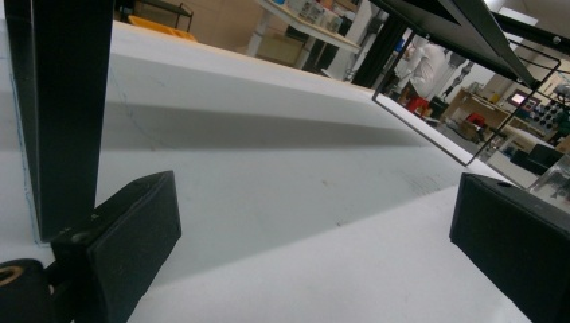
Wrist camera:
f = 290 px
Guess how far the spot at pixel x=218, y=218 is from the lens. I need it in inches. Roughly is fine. 8 inches
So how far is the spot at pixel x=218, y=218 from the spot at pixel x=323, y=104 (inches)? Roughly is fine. 15 inches
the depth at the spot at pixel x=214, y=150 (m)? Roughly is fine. 0.26 meters
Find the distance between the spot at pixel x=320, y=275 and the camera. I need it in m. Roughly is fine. 0.19 meters
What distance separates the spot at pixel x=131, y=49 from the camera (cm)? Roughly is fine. 37 centimeters
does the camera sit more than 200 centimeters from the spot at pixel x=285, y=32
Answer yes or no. yes
